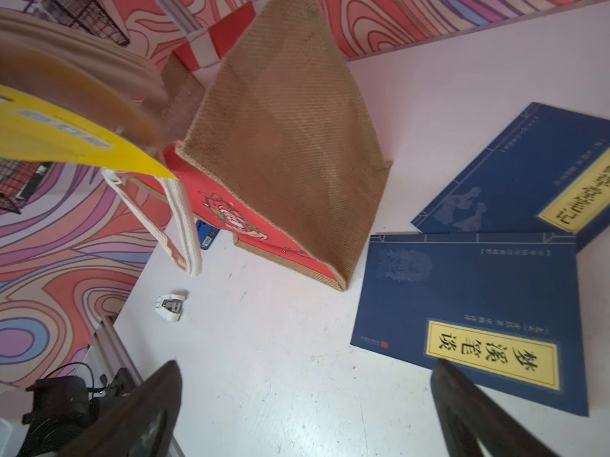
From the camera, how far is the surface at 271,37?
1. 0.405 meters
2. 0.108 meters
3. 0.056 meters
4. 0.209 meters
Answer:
4.
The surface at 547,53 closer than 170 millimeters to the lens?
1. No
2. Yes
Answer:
1.
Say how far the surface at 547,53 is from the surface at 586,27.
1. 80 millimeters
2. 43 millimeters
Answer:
2.
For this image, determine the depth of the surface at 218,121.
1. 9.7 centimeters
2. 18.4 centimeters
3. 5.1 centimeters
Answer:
2.
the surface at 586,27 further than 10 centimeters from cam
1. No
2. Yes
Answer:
2.
